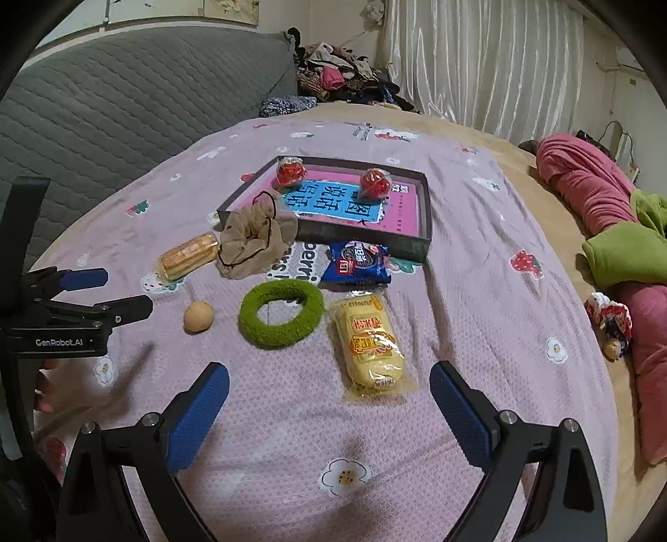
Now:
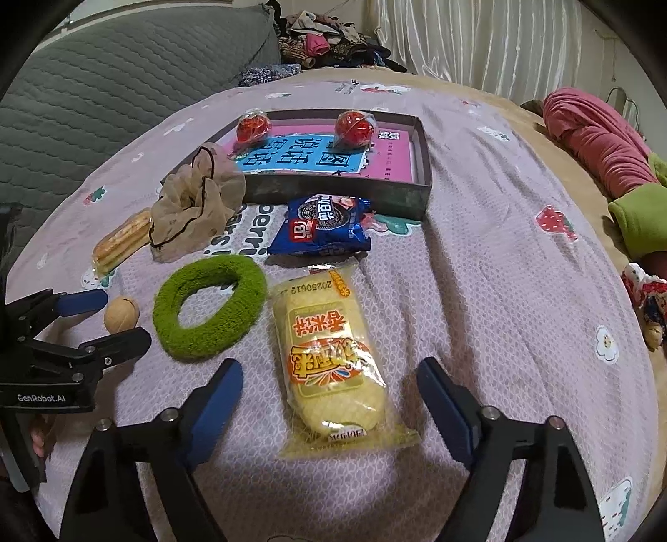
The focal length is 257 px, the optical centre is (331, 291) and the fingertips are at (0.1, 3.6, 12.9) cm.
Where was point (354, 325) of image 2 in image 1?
[385, 325]
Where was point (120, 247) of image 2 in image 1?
[188, 261]
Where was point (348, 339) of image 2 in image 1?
[383, 332]
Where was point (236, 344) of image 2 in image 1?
[306, 337]
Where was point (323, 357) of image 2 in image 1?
[370, 341]
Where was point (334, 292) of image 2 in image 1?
[373, 307]
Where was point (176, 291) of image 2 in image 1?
[257, 301]
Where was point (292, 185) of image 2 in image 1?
[330, 230]
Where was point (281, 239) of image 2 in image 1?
[330, 272]
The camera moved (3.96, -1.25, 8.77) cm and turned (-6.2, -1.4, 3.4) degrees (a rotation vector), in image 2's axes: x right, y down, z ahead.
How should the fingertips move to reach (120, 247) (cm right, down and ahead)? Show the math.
Same point in image 1: (188, 261)
Lens distortion: too large to triangulate
Depth ≈ 18.6 cm
Right of the camera ≈ -20.8 cm
Down from the camera ≈ -4.4 cm
Offset = (right, down, depth) - fingertips = (-20.8, -4.4, 18.6) - (0.1, 3.6, 12.9) = (-20.9, -8.0, 5.7) cm
Between the fingers? no
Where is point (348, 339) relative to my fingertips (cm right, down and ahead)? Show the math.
Same point in image 1: (383, 332)
Lens distortion: too large to triangulate
Depth ≈ 11.1 cm
Right of the camera = (x - centre x) · depth / focal length = (348 - 331) · 11.1 / 257 = 0.7 cm
Down from the camera = (y - centre y) · depth / focal length = (339 - 291) · 11.1 / 257 = 2.1 cm
Offset = (right, down, depth) - fingertips = (0.7, 2.1, 11.1) - (0.1, 3.6, 12.9) = (0.6, -1.5, -1.8) cm
Between the fingers? no
